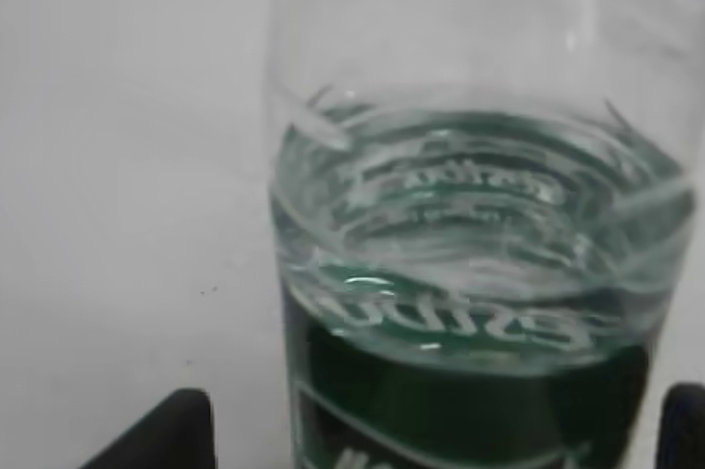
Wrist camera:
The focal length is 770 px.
Laterally, the bottle located at (482, 336) lies away from the gripper tips by 5 millimetres right.
To line the gripper up with the bottle located at (482, 336) in its own frame, it must move 29 millimetres up.
